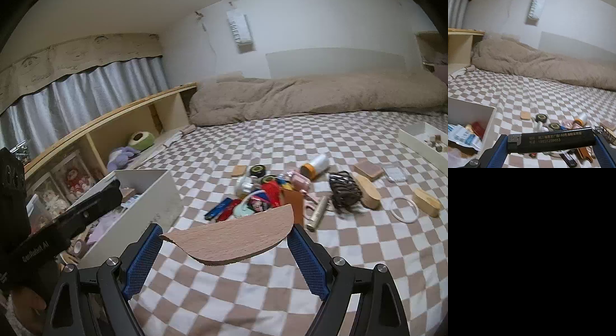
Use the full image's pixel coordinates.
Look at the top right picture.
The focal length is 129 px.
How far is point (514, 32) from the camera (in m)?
1.116
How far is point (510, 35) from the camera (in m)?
1.050
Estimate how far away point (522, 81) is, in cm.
87.1
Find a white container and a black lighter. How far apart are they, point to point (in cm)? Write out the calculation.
White container: pixel (457, 105), depth ~ 27.8 cm
Black lighter: pixel (550, 140), depth ~ 10.8 cm
Offset across the image ~ 24.9 cm
Depth offset = 27.8 - 10.8 = 17.0 cm
Total distance = sqrt(offset across the image**2 + depth offset**2) = sqrt(24.9**2 + 17.0**2) = 30.1 cm
